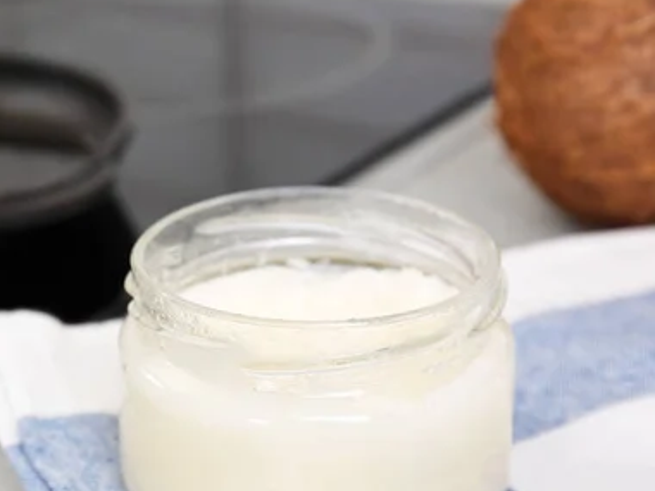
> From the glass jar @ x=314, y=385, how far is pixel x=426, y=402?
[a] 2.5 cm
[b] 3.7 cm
a
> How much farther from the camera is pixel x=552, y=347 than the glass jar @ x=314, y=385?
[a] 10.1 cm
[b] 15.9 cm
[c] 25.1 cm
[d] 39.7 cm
a
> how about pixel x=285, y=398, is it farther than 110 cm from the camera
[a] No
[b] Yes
a
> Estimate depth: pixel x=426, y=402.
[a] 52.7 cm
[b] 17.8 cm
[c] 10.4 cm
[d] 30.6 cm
a
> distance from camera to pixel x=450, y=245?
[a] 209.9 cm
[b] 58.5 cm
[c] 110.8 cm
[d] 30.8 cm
b
